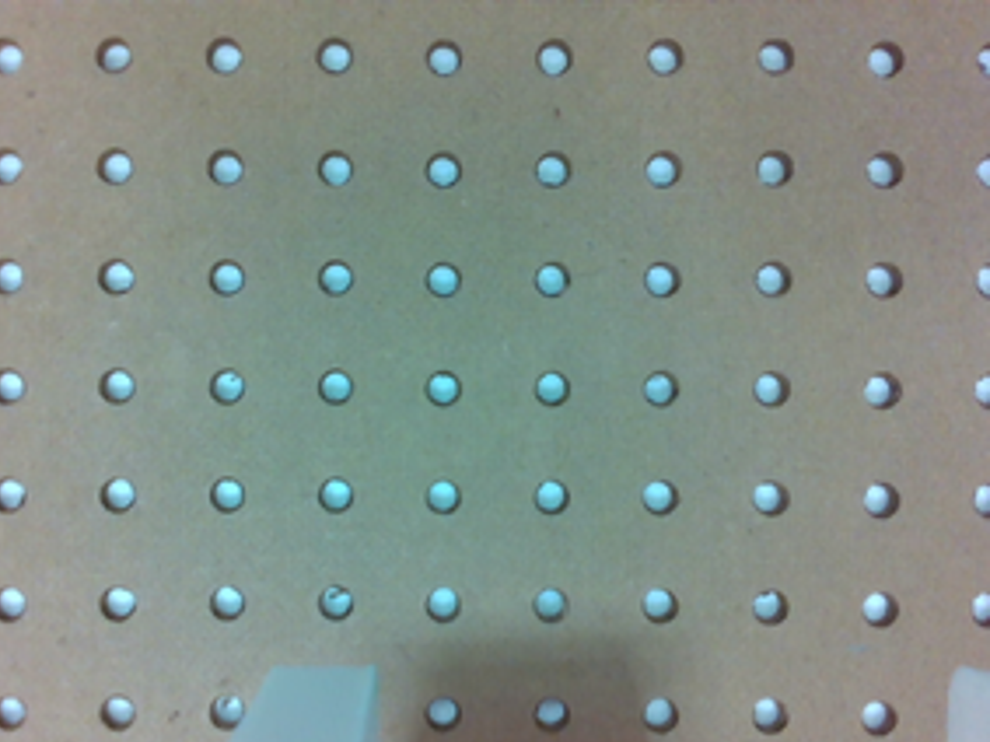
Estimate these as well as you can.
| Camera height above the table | 24.8 cm. |
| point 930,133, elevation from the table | 0.0 cm. |
